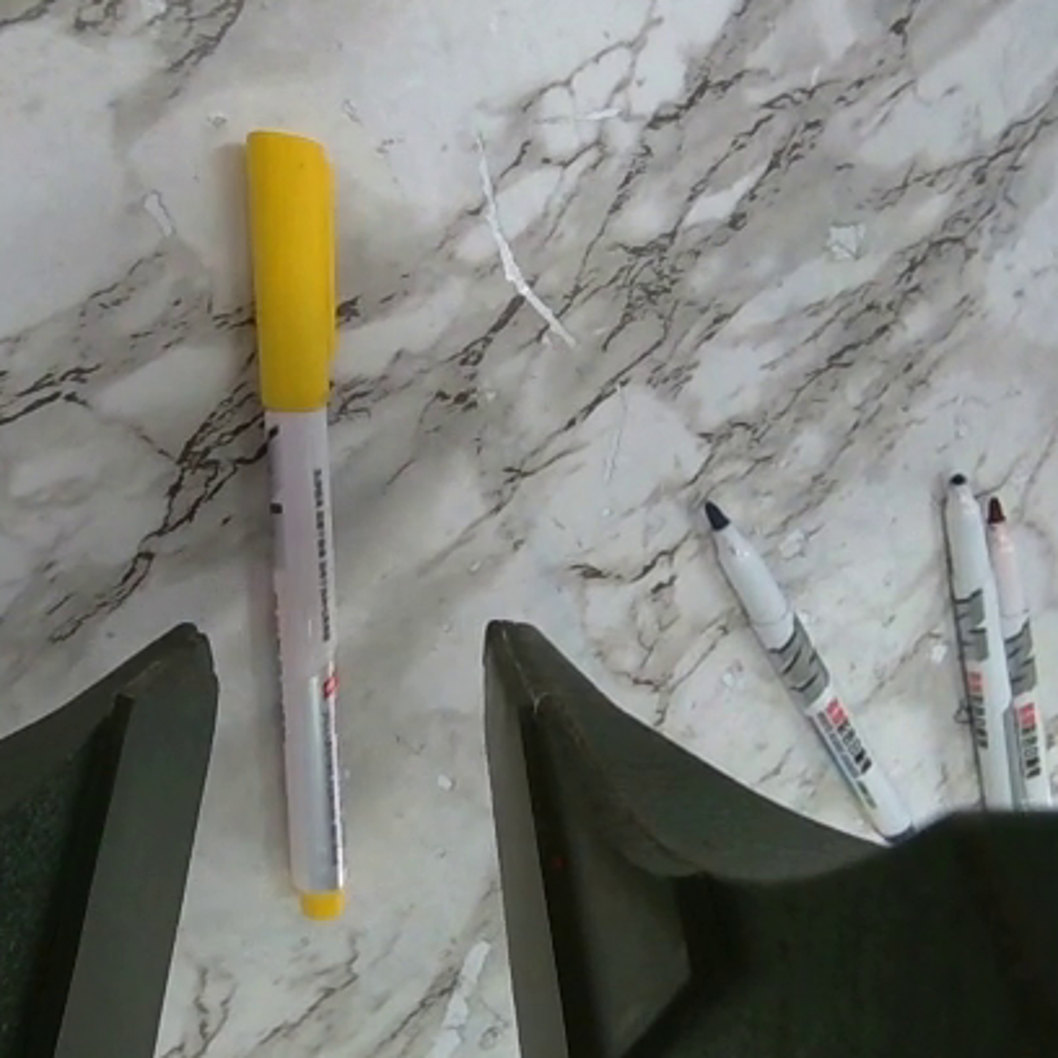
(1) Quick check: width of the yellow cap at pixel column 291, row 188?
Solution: 12 mm.
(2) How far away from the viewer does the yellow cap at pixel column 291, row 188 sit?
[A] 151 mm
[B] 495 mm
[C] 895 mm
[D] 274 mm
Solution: [A]
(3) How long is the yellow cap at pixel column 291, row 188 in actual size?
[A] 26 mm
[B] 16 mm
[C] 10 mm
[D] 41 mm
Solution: [D]
